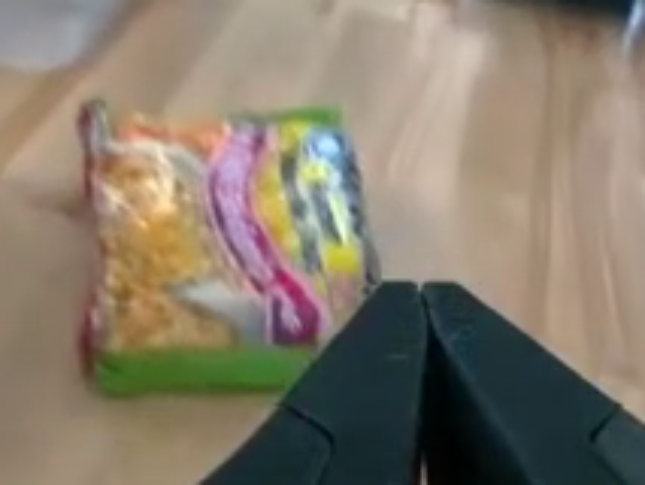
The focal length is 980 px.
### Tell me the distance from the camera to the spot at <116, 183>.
Approx. 344 mm.

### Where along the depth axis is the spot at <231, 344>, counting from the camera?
Approx. 308 mm.

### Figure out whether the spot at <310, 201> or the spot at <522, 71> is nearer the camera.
The spot at <310, 201>.

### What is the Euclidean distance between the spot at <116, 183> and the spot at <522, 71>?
Approx. 275 mm.

